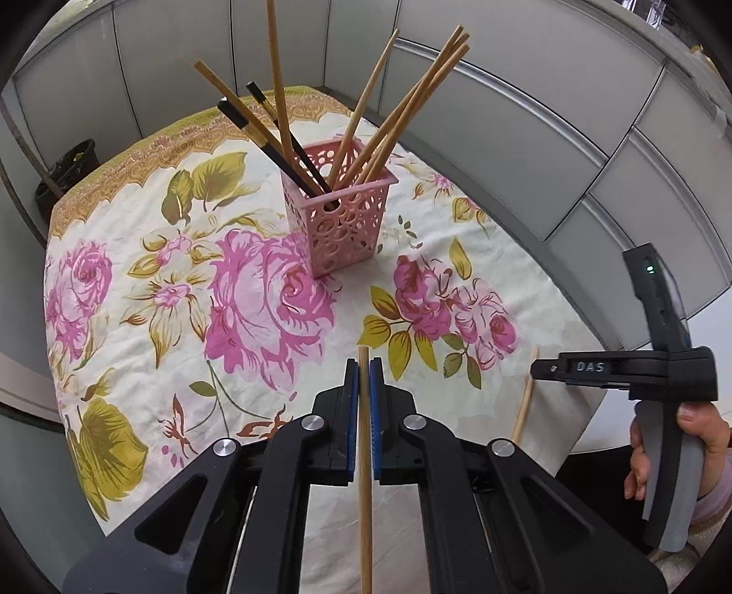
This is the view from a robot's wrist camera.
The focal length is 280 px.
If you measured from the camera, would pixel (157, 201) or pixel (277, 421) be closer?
pixel (277, 421)
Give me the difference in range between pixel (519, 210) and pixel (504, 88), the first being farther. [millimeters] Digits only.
194
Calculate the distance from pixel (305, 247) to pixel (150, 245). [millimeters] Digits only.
206
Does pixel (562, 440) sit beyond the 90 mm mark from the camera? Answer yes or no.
Yes
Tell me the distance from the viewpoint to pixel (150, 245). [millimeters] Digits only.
259
